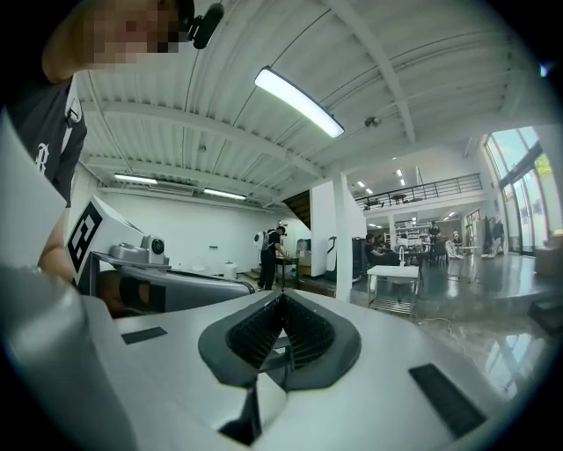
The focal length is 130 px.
Which object, the spot at (x=322, y=158) or the spot at (x=169, y=201), has more distance to the camera? Answer in JSON.
=> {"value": "spot at (x=169, y=201)"}
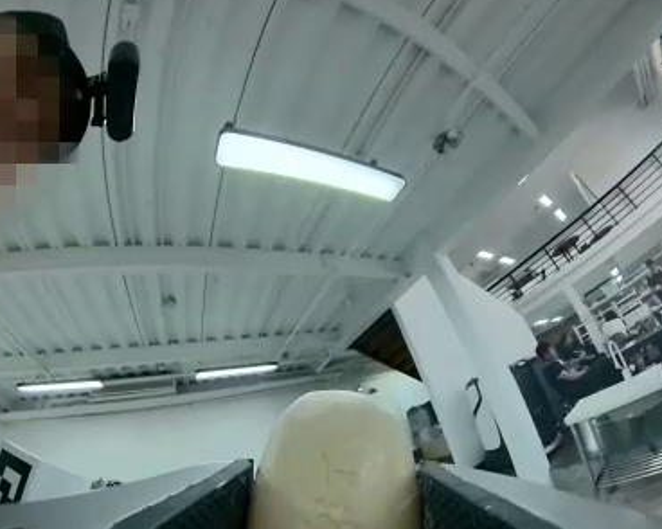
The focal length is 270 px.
Which object, the spot at (x=256, y=83) or the spot at (x=94, y=376), has more distance to the camera? Answer in JSON.
=> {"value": "spot at (x=94, y=376)"}
